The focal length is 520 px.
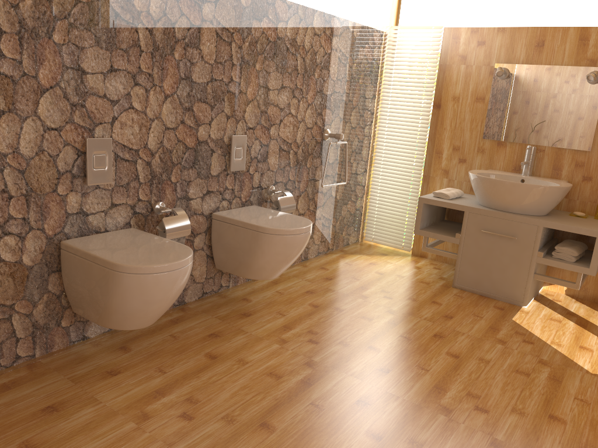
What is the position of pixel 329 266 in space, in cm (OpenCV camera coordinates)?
(22, 31, 374)

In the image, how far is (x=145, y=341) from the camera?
2.43m

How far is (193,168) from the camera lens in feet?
8.78

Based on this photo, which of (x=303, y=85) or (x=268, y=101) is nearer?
(x=268, y=101)

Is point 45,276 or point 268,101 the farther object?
point 268,101

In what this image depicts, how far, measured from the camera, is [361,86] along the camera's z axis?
389 centimetres

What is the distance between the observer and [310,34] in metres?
3.25

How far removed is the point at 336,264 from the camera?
380 centimetres

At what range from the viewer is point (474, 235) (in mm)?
3386

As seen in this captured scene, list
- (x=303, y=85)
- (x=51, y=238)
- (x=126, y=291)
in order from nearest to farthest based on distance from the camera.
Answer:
(x=126, y=291) → (x=51, y=238) → (x=303, y=85)

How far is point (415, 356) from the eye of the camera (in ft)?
8.24

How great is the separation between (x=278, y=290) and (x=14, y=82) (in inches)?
72.9

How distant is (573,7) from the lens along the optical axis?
11.2 ft

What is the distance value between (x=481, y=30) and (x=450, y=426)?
2.79 metres

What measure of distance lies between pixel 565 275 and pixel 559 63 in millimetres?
1424

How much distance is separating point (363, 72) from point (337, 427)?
2.73 metres

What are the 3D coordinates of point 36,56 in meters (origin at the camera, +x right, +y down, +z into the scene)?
(-0.98, -0.62, 1.92)

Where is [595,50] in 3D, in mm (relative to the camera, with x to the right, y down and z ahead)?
(1870, -1094, 3262)

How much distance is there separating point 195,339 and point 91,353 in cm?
47

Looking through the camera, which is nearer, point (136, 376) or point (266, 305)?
point (136, 376)

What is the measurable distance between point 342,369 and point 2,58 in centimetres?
183

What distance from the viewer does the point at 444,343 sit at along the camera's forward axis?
268 centimetres

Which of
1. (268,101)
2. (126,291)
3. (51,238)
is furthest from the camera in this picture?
(268,101)
